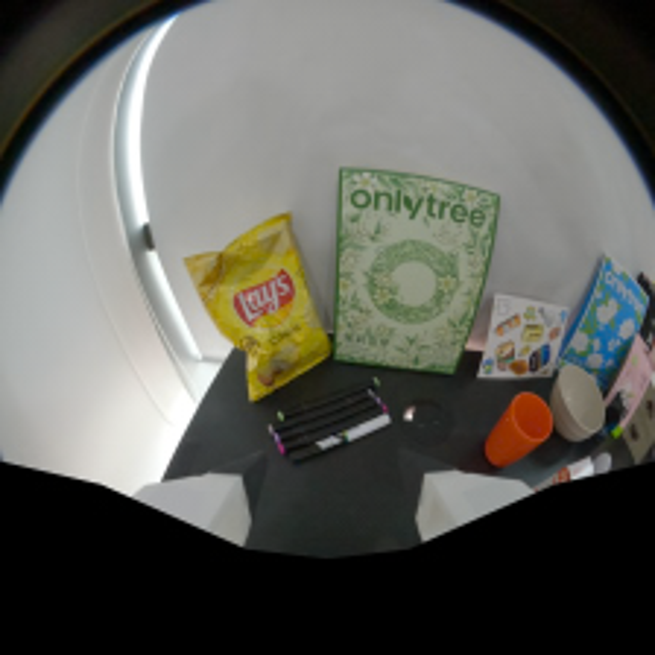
- less depth (the spot at pixel [422, 121] vs the small picture card at [521, 337]): the spot at pixel [422, 121]
- the green Onlytree box at [410, 276] depth from viewpoint: 0.315 m
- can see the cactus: no
- black table pixel: [337, 489]
- the spot at pixel [235, 127] observed depth: 0.245 m
